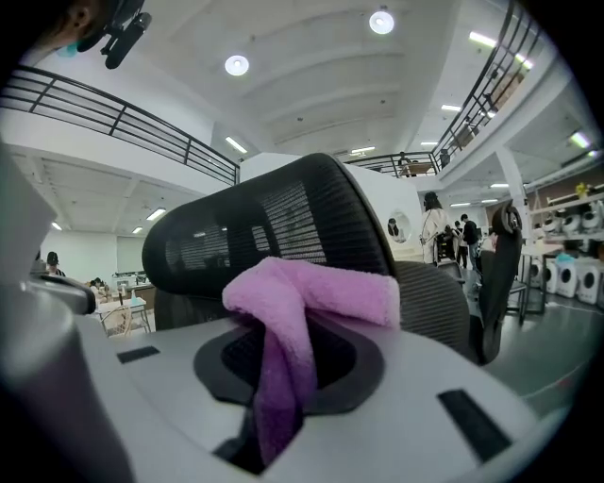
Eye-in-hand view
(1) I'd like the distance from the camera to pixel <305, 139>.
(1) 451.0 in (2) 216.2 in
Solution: 2
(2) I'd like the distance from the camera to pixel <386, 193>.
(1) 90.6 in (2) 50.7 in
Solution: 1
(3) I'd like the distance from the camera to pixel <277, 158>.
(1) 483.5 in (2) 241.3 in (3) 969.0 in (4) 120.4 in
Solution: 4
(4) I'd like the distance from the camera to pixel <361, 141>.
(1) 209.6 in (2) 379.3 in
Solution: 1
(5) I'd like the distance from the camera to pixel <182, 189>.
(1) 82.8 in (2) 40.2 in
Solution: 1
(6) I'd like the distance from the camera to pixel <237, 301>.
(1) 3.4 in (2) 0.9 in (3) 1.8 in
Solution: 1
